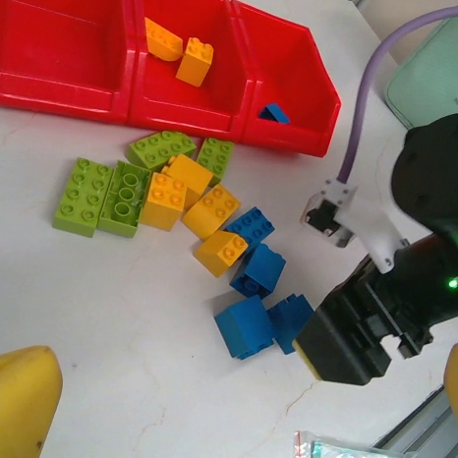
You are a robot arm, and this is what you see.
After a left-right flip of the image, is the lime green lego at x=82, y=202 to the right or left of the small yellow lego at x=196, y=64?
right
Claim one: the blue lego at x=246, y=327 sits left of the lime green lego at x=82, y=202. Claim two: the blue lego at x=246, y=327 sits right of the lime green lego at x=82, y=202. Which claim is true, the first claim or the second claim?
the second claim
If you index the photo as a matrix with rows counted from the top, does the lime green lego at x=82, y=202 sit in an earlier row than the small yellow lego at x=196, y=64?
no
